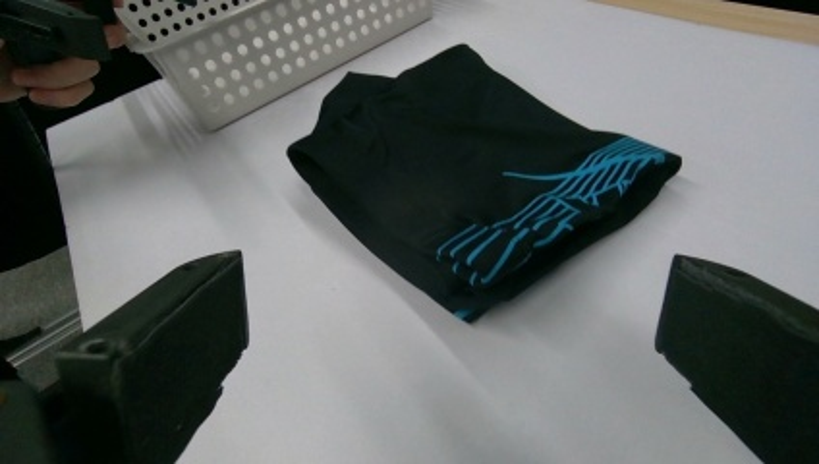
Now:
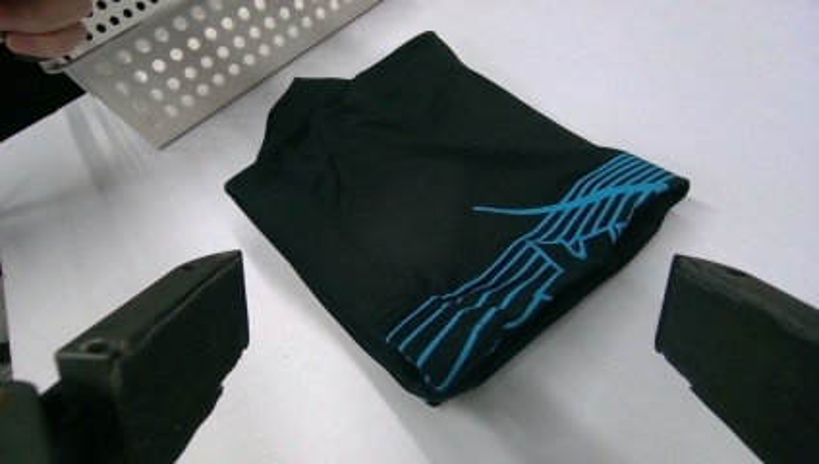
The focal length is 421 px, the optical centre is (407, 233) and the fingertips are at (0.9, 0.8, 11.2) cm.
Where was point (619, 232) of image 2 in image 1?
[625, 188]
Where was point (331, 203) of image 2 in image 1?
[382, 164]
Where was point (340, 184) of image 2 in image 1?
[389, 152]
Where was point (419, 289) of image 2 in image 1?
[462, 223]
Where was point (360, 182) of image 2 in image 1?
[405, 151]
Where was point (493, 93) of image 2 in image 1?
[516, 91]
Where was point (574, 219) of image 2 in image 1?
[588, 181]
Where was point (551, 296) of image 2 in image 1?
[572, 226]
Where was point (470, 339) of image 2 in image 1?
[509, 246]
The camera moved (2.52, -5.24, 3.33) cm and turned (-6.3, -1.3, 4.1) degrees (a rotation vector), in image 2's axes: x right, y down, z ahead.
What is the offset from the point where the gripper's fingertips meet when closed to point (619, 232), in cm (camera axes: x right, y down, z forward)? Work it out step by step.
In image 1: (625, 188)
Lens distortion: small
Corrected for the turn = (625, 188) rotated by (6.3, 1.3, -4.1) degrees = (636, 123)
Shift in y = 123 - 232 = -109 px
Pixels from centre = 123 - 233 = -110 px
Depth = (focal length * move down - pixels from centre * move ahead) / shift = (421 * (-5.24) - (-110) * 3.33) / (-109) = (-2206.04 - (-366.3)) / (-109) = -1839.74 / (-109) = 16.9 cm
Right of the camera = (x - centre x) * depth / focal length = (619 - 407) * 16.9 / 421 = 8.5 cm
Down from the camera = (y - centre y) * depth / focal length = (232 - 233) * 16.9 / 421 = 0.0 cm
Offset = (right, down, depth) - fingertips = (8.5, 0.0, 16.9) - (0.9, 0.8, 11.2) = (7.6, -0.8, 5.7) cm
Between the fingers? no
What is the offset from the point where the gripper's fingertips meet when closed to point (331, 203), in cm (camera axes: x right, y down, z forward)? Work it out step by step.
In image 1: (382, 164)
Lens distortion: small
Corrected for the turn = (382, 164) rotated by (6.3, 1.3, -4.1) degrees = (384, 117)
Shift in y = 117 - 203 = -86 px
Pixels from centre = 117 - 233 = -116 px
Depth = (focal length * move down - pixels from centre * move ahead) / shift = (421 * (-5.24) - (-116) * 3.33) / (-86) = (-2206.04 - (-386.28)) / (-86) = -1819.76 / (-86) = 21.2 cm
Right of the camera = (x - centre x) * depth / focal length = (331 - 407) * 21.2 / 421 = -3.8 cm
Down from the camera = (y - centre y) * depth / focal length = (203 - 233) * 21.2 / 421 = -1.5 cm
Offset = (right, down, depth) - fingertips = (-3.8, -1.5, 21.2) - (0.9, 0.8, 11.2) = (-4.7, -2.3, 10.0) cm
Between the fingers? no
